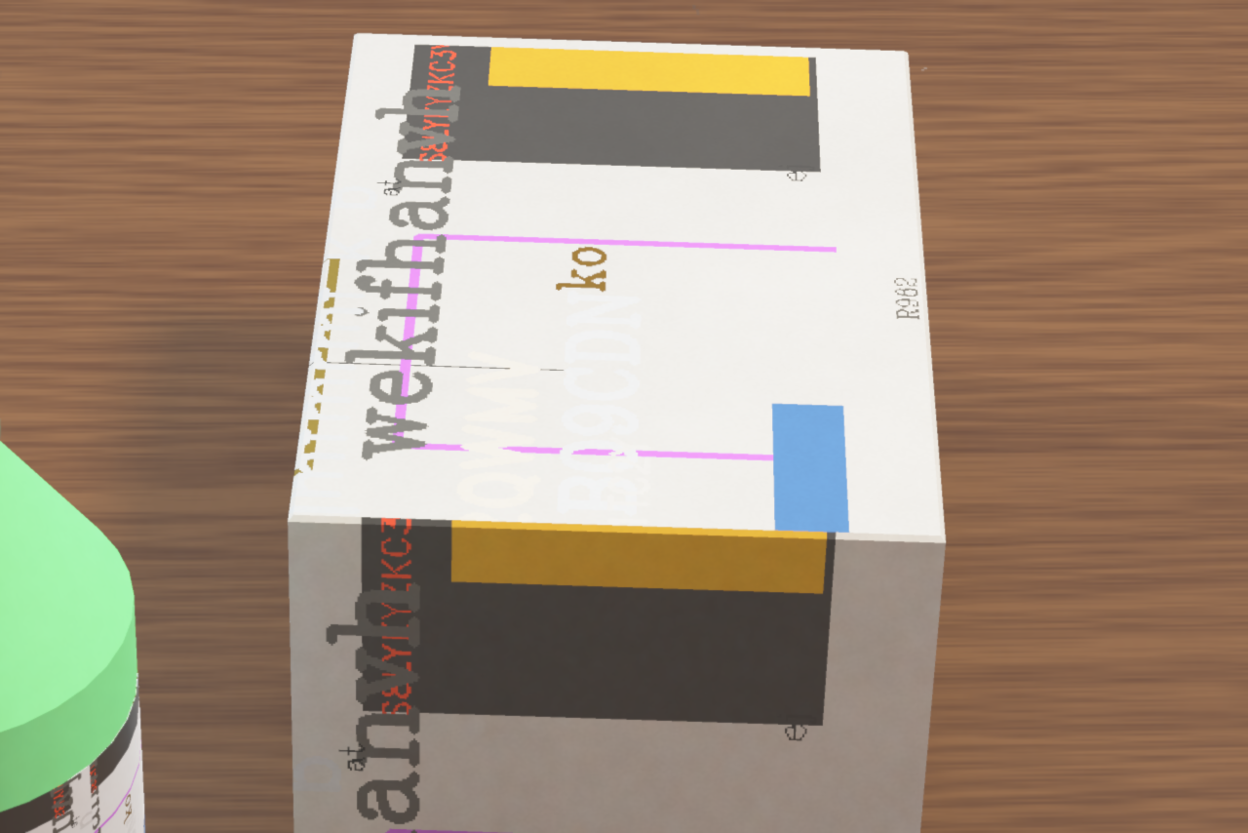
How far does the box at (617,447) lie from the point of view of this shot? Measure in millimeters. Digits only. 688
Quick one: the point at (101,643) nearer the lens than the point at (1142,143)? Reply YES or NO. YES
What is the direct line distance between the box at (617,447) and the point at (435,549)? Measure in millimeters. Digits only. 36
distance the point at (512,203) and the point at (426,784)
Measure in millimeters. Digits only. 109
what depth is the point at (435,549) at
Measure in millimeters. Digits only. 673
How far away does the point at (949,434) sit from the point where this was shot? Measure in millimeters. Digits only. 816
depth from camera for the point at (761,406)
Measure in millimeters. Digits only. 699
